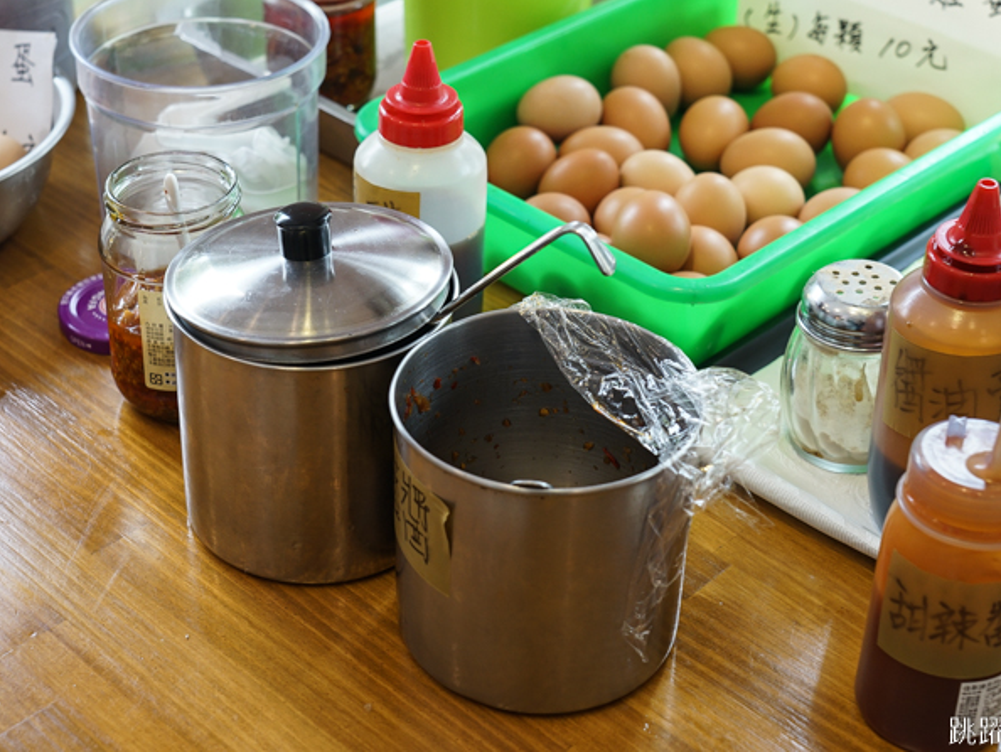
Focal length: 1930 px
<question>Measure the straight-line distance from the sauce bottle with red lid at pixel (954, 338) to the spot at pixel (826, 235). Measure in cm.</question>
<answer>Looks like 20.9 cm.</answer>
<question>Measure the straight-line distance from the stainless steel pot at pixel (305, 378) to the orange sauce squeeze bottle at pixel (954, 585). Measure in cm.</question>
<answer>Looks like 28.9 cm.</answer>
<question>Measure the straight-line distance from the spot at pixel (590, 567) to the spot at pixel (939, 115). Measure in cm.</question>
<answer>Looks like 54.5 cm.</answer>
